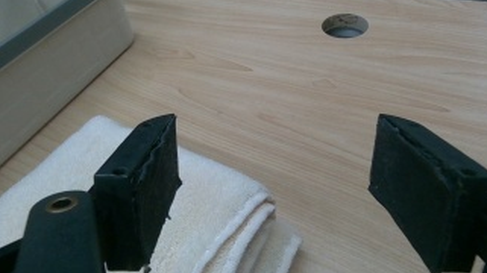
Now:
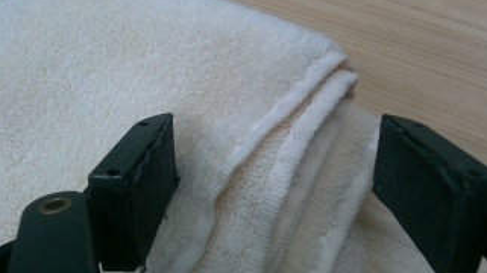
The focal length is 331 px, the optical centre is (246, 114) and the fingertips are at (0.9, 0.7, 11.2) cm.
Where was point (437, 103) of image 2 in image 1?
[340, 214]
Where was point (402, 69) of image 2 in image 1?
[319, 189]
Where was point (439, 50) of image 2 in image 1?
[343, 176]
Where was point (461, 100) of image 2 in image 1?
[355, 212]
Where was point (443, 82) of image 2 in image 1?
[345, 199]
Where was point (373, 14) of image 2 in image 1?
[304, 148]
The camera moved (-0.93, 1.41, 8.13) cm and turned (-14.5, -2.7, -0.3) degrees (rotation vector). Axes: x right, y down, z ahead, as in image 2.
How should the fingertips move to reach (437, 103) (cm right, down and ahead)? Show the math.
Same point in image 1: (340, 214)
Lens distortion: small
With the camera's turn undone = (340, 214) rotated by (14.5, 2.7, 0.3) degrees = (352, 129)
Shift in x = 352 - 437 = -85 px
Pixels from centre = 352 - 246 = 106 px
Depth = (focal length × move right - pixels from centre × move ahead) / shift = (331 × (-0.93) - 106 × 8.13) / (-85) = (-307.83 - 861.78) / (-85) = -1169.61 / (-85) = 13.8 cm
Right of the camera = (x - centre x) × depth / focal length = (437 - 246) × 13.8 / 331 = 8.0 cm
Down from the camera = (y - centre y) × depth / focal length = (103 - 114) × 13.8 / 331 = -0.5 cm
From the fingertips = (right, down, depth) - fingertips = (8.0, -0.5, 13.8) - (0.9, 0.7, 11.2) = (7.1, -1.2, 2.6) cm
Is that point where the fingertips would close? no
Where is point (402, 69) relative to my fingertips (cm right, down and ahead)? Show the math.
Same point in image 1: (319, 189)
Lens distortion: small
With the camera's turn undone = (319, 189) rotated by (14.5, 2.7, 0.3) degrees = (333, 105)
Shift in x = 333 - 402 = -69 px
Pixels from centre = 333 - 246 = 87 px
Depth = (focal length × move right - pixels from centre × move ahead) / shift = (331 × (-0.93) - 87 × 8.13) / (-69) = (-307.83 - 707.31) / (-69) = -1015.14 / (-69) = 14.7 cm
Right of the camera = (x - centre x) × depth / focal length = (402 - 246) × 14.7 / 331 = 6.9 cm
Down from the camera = (y - centre y) × depth / focal length = (69 - 114) × 14.7 / 331 = -2.0 cm
From the fingertips = (right, down, depth) - fingertips = (6.9, -2.0, 14.7) - (0.9, 0.7, 11.2) = (6.0, -2.7, 3.5) cm
Is that point where the fingertips would close? no
